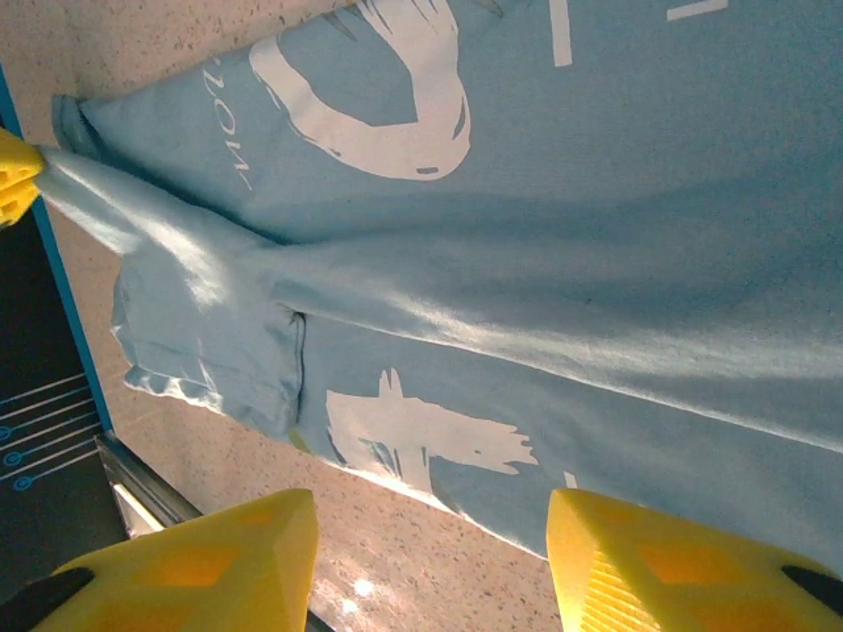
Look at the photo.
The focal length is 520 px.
which way vertically in the image should the gripper go to back away from the lettering, down or up?
down

Horizontally in the photo, is the path from the lettering to the t-shirt @ column 593, row 262 to the right or to the left?
right

Is 0.3 m forward too far, in the sense that the gripper's fingertips would go past the lettering? True or false?
true

